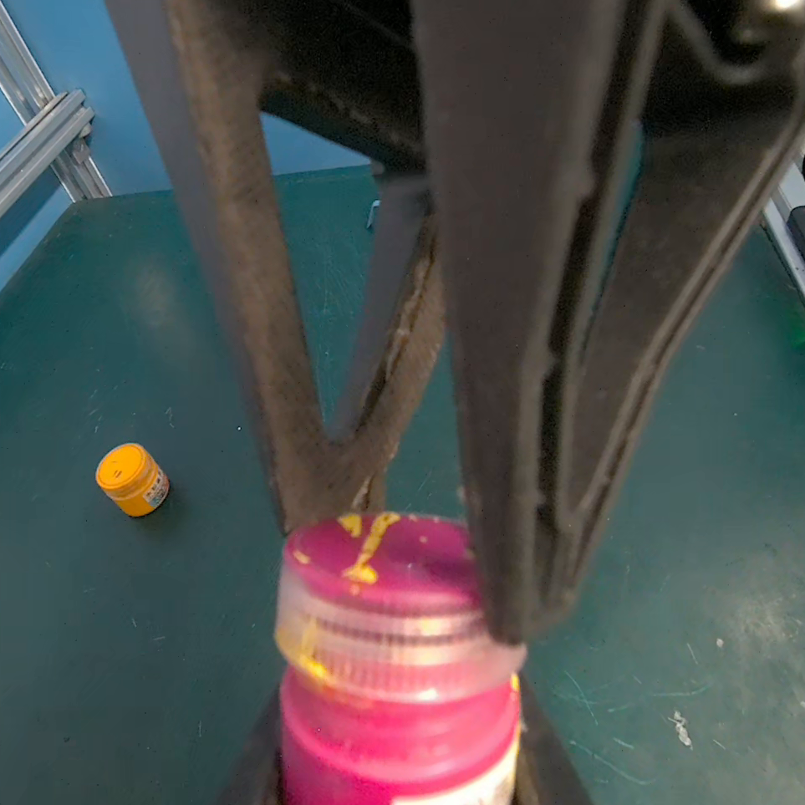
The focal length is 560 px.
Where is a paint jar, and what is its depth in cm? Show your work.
Location: (131, 480)
Opposite edges: (107, 453), (159, 505)
Span in the image = sqrt((159 - 107)^2 + (505 - 453)^2) = 74 px
Actual span: about 4.4 cm
Depth = focal length * actual span / span in the image = 560 * 4.4 / 74 = 33.3 cm
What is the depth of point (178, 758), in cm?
27.1
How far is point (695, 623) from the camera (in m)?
0.27
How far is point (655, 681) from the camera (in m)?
0.26
